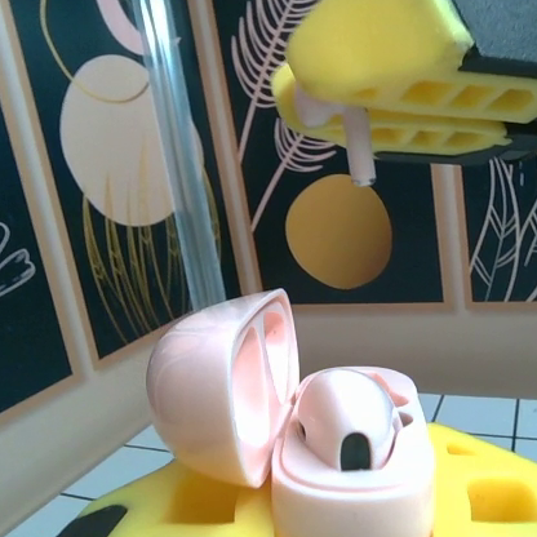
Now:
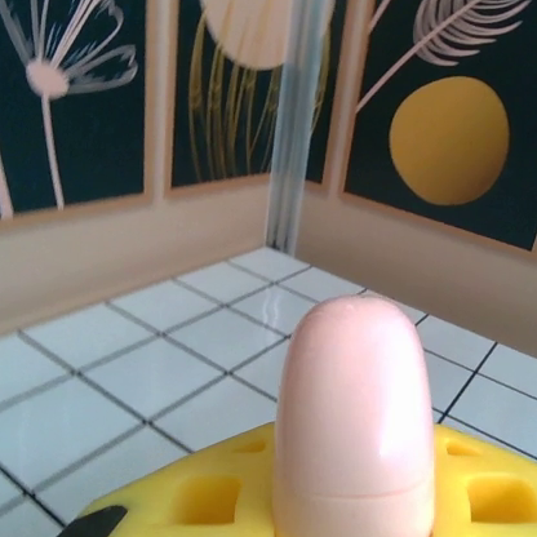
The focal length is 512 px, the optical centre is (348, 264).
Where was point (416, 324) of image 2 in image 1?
hidden
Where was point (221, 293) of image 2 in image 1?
hidden
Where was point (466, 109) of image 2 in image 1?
[343, 200]
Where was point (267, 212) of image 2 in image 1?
hidden
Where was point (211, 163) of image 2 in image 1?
[131, 322]
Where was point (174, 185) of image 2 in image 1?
[102, 355]
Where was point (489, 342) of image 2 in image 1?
[437, 397]
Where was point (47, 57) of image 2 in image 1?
out of view
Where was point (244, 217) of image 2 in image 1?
hidden
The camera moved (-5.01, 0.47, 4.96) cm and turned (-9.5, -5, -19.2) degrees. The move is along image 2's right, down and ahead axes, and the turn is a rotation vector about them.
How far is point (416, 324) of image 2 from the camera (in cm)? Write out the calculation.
In image 1: hidden, so can't triangulate
Depth: about 68.4 cm
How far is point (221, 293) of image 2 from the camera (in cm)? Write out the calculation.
In image 1: hidden, so can't triangulate
Depth: about 67.1 cm
